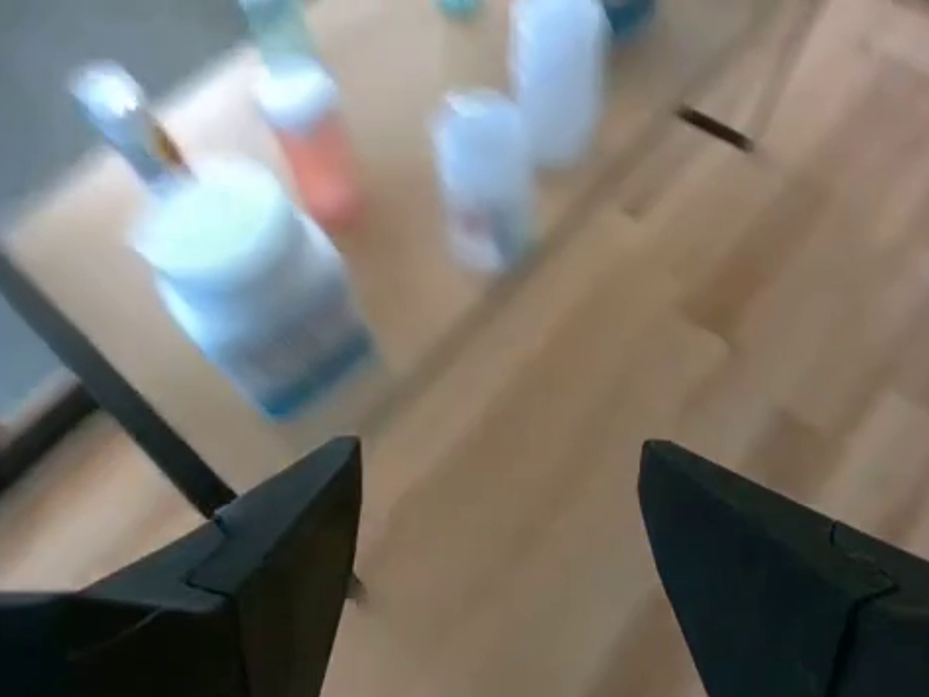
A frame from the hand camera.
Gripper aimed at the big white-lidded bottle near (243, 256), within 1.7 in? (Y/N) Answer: N.
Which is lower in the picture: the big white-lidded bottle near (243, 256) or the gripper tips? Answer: In the picture, the gripper tips appear lower than the big white-lidded bottle near (243, 256).
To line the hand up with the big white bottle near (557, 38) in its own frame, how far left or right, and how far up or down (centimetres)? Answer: Move the gripper 2.6 cm to the right and 8.5 cm up.
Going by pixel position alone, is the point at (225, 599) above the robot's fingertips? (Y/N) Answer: N.
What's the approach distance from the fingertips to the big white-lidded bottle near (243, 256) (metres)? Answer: Roughly 0.062 m.
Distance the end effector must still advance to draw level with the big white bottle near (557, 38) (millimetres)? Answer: Approximately 152 mm.
